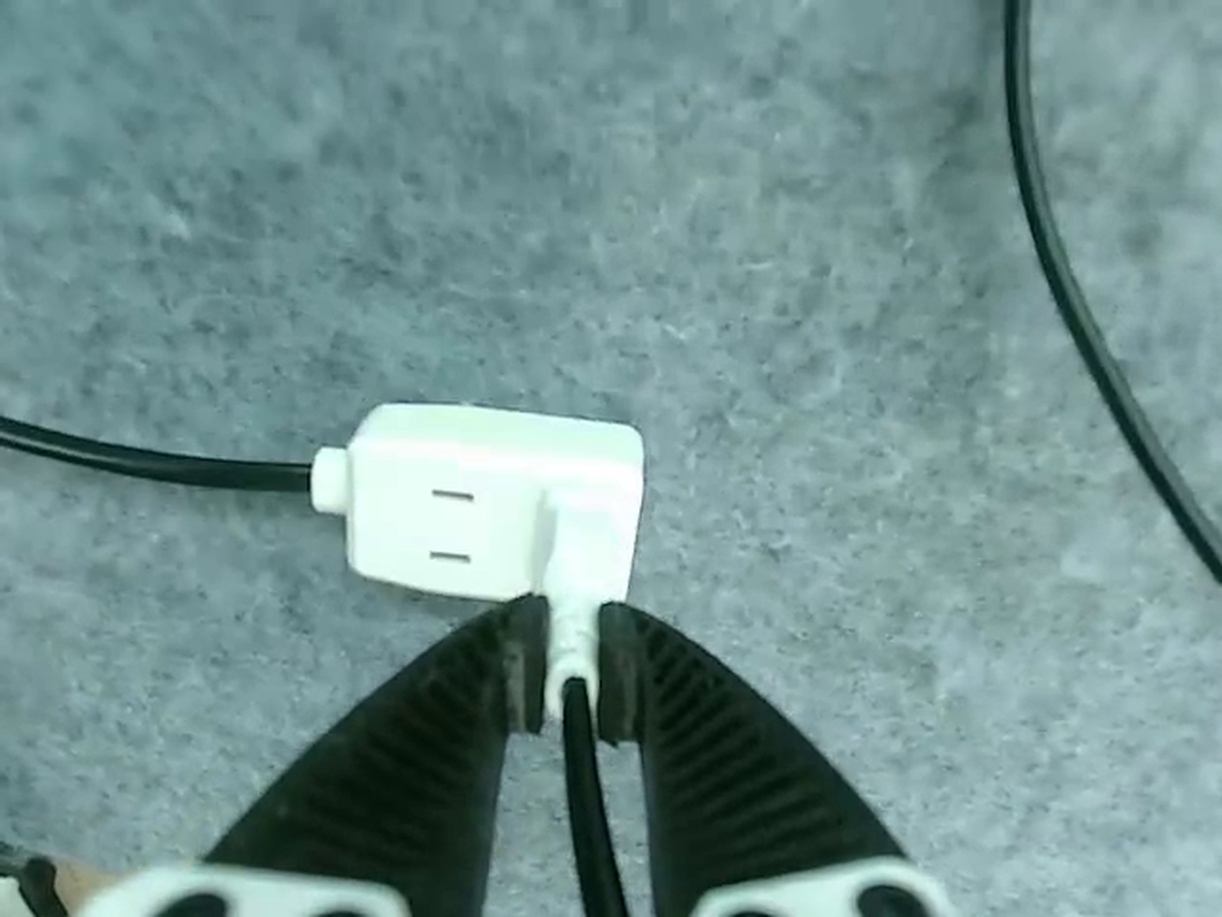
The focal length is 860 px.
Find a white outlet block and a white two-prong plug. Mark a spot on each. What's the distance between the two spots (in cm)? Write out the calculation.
White outlet block: pixel (476, 505), depth: about 14.1 cm
White two-prong plug: pixel (589, 533), depth: about 13.1 cm
Offset across the image: about 1.9 cm
Depth offset = 14.1 - 13.1 = 1.0 cm
Straight-line distance = sqrt(offset across the image^2 + depth offset^2) = sqrt(1.9^2 + 1.0^2) = 2.1 cm
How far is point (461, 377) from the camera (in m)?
0.149
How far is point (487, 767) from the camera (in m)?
0.098
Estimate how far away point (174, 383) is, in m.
0.150
